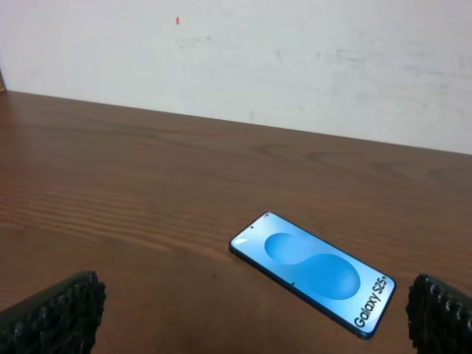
Operator: The phone — real length? Report lengths in cm.
Robot: 15.5
Operator: Please tell me the depth of the phone as seen from the camera. Report lengths in cm.
Robot: 29.5
